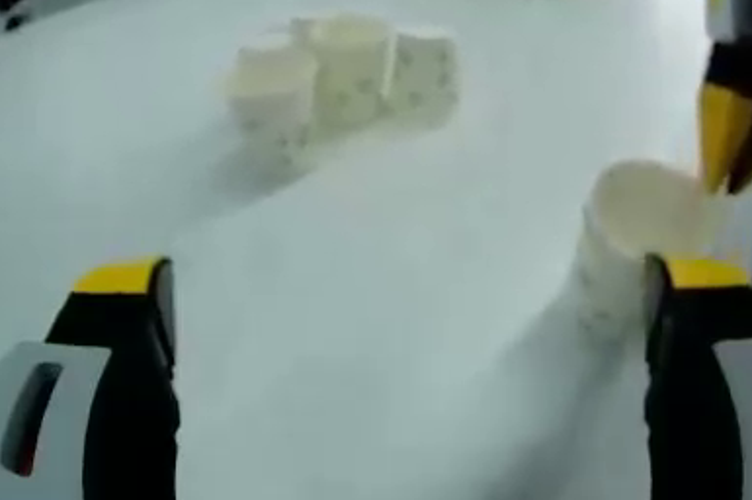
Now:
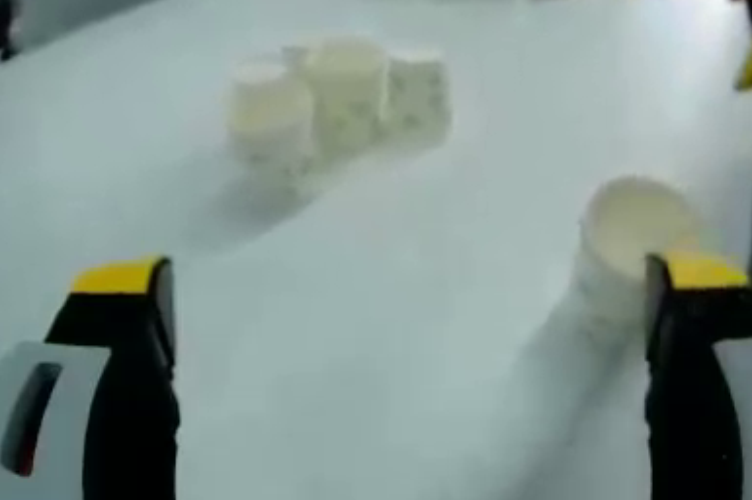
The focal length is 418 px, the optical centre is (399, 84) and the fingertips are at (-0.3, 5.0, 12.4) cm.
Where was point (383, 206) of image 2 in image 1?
[383, 182]
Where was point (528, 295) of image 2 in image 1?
[527, 282]
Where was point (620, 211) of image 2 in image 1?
[624, 194]
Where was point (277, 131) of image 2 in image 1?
[274, 97]
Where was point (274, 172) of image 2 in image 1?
[271, 141]
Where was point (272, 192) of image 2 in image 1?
[270, 162]
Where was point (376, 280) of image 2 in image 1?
[369, 258]
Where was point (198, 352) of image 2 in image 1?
[198, 340]
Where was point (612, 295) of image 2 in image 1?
[613, 286]
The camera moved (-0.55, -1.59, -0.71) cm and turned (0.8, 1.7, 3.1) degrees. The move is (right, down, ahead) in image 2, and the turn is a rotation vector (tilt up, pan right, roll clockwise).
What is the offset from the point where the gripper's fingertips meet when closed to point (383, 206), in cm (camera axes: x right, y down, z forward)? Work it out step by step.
Match in image 1: (383, 182)
Lens distortion: too large to triangulate
Depth by eye ≈ 32.1 cm
Right of the camera ≈ -1.2 cm
Down from the camera ≈ 9.6 cm
From the fingertips = (right, down, depth) − fingertips = (-1.2, 9.6, 32.1) − (-0.3, 5.0, 12.4) = (-0.9, 4.6, 19.7) cm
Between the fingers? no
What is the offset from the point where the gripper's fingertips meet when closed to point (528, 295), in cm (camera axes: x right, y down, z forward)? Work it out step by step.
Match in image 1: (527, 282)
Lens distortion: too large to triangulate
Depth by eye ≈ 23.8 cm
Right of the camera ≈ 8.4 cm
Down from the camera ≈ 13.8 cm
From the fingertips = (right, down, depth) − fingertips = (8.4, 13.8, 23.8) − (-0.3, 5.0, 12.4) = (8.7, 8.8, 11.4) cm
Between the fingers? no
